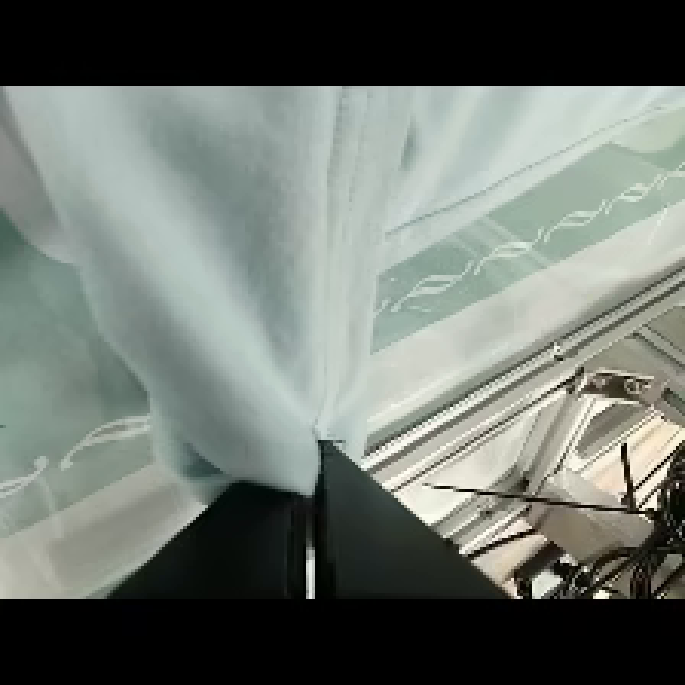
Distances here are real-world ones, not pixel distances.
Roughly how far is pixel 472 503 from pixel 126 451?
26.4 cm

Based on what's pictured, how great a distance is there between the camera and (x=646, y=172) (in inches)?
10.69

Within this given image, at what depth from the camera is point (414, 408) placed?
0.920 ft

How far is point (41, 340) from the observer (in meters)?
0.146

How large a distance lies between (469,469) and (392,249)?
19.3 centimetres

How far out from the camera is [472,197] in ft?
0.691

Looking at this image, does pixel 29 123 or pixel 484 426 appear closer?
pixel 29 123

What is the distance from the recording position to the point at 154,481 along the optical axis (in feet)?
0.667

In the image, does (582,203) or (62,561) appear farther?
(582,203)

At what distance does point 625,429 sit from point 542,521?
7.9 cm

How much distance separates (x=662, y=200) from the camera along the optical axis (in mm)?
297

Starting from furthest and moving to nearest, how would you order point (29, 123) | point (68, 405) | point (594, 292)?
1. point (594, 292)
2. point (68, 405)
3. point (29, 123)

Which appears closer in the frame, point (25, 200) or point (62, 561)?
point (25, 200)

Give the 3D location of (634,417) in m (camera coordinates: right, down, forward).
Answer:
(0.199, 0.040, 0.462)

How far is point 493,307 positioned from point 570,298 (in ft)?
0.182

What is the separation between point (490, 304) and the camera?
26.2cm

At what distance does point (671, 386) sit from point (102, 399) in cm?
25.5

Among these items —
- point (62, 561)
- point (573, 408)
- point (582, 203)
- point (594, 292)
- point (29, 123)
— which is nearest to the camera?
point (29, 123)

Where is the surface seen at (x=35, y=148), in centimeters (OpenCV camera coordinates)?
(-4.5, -3.3, 11.7)

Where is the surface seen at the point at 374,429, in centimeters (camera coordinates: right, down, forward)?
(2.0, 2.8, 27.1)

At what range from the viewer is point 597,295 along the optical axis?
12.58 inches

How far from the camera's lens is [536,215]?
24.1 cm

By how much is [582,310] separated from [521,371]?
3.8 centimetres
